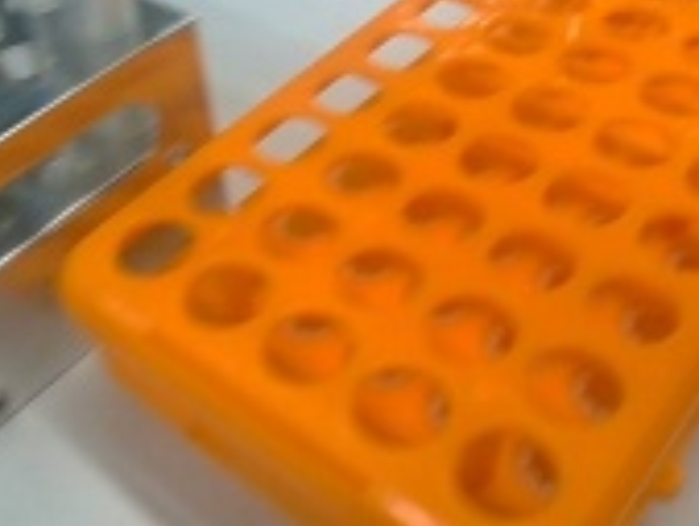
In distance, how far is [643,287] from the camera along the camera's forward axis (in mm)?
182

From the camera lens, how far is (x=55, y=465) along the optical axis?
21.6 cm

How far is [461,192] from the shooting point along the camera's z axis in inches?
7.95

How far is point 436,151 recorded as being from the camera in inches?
8.33

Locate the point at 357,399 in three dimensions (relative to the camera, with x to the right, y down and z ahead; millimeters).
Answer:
(1, 25, 168)

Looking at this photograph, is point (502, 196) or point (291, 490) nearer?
point (291, 490)

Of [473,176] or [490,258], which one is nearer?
[490,258]

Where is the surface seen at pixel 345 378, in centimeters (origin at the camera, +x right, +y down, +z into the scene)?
(-0.1, 2.2, 17.0)

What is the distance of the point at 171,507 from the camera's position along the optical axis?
208 mm

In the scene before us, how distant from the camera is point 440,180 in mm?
205

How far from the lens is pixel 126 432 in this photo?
222mm

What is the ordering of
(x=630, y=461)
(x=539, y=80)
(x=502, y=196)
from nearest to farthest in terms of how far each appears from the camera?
(x=630, y=461) < (x=502, y=196) < (x=539, y=80)

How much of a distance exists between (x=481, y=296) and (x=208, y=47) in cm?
19.3

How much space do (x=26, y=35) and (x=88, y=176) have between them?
38mm

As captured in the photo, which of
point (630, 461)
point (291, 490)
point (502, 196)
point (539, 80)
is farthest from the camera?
point (539, 80)

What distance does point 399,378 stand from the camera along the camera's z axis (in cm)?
17.2

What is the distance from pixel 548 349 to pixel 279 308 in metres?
0.053

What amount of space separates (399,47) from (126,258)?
0.112m

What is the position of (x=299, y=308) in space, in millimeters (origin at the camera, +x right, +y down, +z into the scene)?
(-10, 9, 182)

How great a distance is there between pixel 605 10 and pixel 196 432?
15.7cm

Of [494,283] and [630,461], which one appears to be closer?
[630,461]

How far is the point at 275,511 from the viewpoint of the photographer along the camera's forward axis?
20.6cm

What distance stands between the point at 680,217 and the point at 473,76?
2.70 inches
